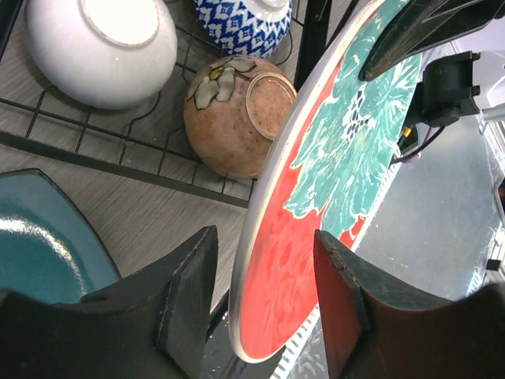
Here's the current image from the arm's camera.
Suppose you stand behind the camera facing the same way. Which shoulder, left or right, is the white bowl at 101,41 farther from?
right
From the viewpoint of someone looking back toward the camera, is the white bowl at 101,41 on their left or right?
right
